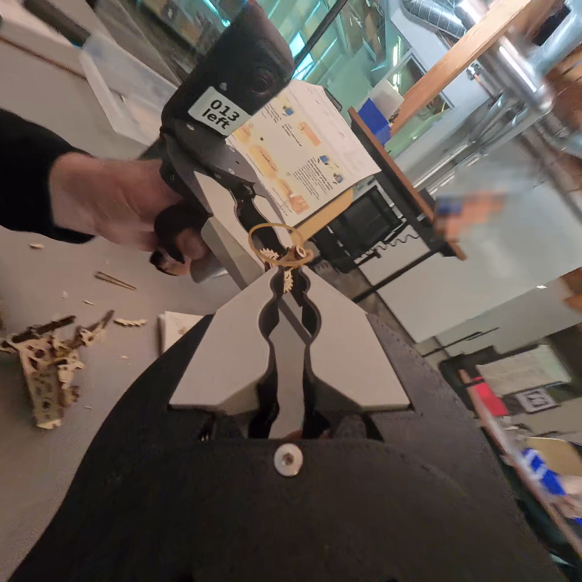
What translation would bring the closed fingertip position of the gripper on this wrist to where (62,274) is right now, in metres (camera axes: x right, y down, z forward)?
(-0.295, -0.006, 0.163)

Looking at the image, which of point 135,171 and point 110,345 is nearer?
point 135,171

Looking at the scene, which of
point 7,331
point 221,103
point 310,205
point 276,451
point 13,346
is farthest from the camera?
point 310,205

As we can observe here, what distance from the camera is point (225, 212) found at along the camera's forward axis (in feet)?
0.511

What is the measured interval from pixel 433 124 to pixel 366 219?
2.501 metres

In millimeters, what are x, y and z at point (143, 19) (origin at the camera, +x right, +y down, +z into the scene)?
(-2117, -3893, 3506)

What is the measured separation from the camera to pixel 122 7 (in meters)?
3.151

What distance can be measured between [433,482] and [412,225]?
5.938ft

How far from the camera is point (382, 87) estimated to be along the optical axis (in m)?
1.470

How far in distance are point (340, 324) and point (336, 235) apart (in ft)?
7.874

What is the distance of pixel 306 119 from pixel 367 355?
0.600 metres

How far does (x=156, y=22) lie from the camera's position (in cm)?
383.5

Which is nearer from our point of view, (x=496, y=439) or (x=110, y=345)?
(x=110, y=345)

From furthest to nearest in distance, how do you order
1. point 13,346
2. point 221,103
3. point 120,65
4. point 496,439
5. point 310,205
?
1. point 496,439
2. point 120,65
3. point 310,205
4. point 13,346
5. point 221,103

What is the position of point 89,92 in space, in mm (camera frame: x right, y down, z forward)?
(-474, -467, 573)

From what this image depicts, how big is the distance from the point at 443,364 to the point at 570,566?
5.774 feet

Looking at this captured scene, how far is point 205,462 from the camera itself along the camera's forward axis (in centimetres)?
4.9

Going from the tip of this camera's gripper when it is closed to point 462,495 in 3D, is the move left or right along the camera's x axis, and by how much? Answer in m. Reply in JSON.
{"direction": "right", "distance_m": 0.031}

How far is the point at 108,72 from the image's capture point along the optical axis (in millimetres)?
615

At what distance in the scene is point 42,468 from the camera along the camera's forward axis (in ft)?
0.708

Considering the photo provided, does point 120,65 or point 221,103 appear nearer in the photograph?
point 221,103

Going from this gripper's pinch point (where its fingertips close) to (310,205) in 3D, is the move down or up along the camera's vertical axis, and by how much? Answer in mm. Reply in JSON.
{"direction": "up", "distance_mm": 160}

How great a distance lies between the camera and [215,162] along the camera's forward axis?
0.178 meters

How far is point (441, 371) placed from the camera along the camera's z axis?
2889mm

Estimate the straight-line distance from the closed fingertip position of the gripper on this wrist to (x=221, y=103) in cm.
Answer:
13.6

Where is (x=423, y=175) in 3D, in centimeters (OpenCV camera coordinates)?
(209.4, -181.7, 384.7)

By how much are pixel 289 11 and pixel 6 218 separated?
20.433ft
